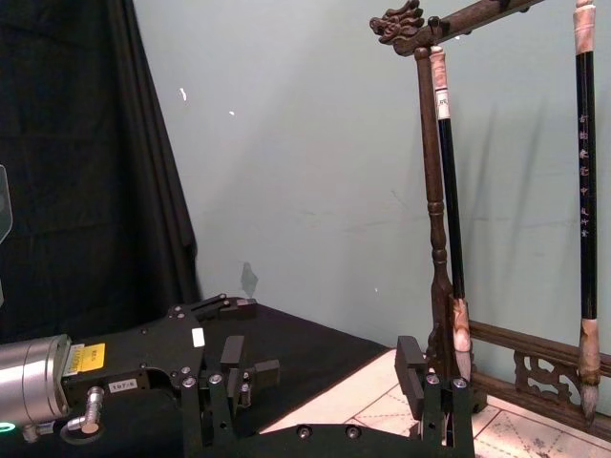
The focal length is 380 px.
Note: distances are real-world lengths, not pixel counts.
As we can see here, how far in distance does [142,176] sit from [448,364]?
77.3cm

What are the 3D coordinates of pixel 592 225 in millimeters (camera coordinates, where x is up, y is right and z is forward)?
(2, 167, 216)

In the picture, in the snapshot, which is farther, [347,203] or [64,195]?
[64,195]

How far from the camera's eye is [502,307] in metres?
0.390

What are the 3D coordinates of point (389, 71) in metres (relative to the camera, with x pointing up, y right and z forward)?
(0.187, 0.101, 0.442)

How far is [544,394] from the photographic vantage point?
27.0 centimetres

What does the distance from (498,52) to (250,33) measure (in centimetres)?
40.5

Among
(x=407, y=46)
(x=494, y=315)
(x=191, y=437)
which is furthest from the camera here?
(x=494, y=315)

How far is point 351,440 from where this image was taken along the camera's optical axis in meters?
0.101

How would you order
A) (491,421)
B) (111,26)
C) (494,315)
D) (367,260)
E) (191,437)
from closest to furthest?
(191,437) → (491,421) → (494,315) → (367,260) → (111,26)

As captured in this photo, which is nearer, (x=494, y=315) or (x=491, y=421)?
(x=491, y=421)

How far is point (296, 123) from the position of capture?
57.6cm

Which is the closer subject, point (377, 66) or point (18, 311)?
point (377, 66)

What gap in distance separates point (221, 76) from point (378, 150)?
14.70 inches

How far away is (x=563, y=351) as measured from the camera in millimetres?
251

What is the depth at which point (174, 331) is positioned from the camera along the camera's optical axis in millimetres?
297

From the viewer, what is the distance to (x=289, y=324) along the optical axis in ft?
2.082

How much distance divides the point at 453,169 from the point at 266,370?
201 mm

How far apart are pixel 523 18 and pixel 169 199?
0.774 metres

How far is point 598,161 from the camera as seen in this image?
304 millimetres

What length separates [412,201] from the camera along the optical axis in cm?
45.1

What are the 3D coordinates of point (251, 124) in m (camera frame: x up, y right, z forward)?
(0.183, -0.091, 0.658)
